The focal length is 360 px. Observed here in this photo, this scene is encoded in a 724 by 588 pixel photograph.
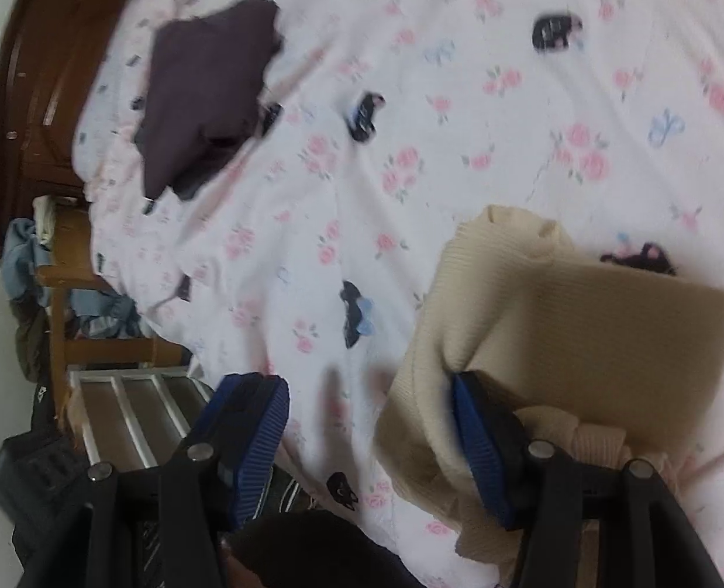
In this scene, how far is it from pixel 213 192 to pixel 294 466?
9.11 inches

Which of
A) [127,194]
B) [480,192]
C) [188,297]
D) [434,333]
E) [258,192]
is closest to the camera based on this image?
[434,333]

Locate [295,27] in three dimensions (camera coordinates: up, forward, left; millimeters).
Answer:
(257, 276, 66)

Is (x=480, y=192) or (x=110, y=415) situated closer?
(x=480, y=192)

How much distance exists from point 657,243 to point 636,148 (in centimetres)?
4.2

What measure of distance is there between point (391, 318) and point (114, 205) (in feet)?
1.75

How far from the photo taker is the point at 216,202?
0.953 feet

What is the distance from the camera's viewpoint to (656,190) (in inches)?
4.12

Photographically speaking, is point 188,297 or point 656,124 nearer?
point 656,124

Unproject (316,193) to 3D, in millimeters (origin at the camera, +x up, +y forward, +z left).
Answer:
(65, 227, 30)

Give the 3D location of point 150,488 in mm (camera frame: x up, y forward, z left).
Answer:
(-46, 66, 50)

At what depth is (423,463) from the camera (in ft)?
0.43

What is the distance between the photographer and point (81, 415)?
1.477 feet

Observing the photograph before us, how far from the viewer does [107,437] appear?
0.47 metres

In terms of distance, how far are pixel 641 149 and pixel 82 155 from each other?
39.24 inches

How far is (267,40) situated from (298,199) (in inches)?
7.59

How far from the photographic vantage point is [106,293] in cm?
64.2

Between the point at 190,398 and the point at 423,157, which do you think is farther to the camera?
the point at 190,398

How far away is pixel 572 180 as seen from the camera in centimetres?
12.9

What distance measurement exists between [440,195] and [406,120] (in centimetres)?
5.3

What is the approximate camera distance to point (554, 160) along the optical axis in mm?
135

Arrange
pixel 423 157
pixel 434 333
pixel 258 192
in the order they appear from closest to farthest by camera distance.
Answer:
pixel 434 333
pixel 423 157
pixel 258 192

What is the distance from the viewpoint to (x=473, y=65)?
161mm
